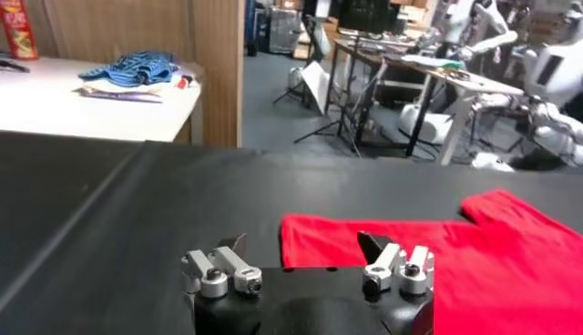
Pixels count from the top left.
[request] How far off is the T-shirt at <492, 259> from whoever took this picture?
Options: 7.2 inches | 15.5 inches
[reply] 15.5 inches
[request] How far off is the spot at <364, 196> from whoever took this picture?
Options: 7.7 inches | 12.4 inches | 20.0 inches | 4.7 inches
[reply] 20.0 inches
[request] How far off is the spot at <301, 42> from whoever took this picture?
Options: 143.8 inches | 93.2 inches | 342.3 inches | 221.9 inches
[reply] 221.9 inches
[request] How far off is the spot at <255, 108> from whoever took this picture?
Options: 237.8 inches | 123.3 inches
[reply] 123.3 inches
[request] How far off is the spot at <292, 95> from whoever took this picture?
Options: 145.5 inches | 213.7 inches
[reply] 145.5 inches
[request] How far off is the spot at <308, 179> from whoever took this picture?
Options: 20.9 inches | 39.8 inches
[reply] 20.9 inches
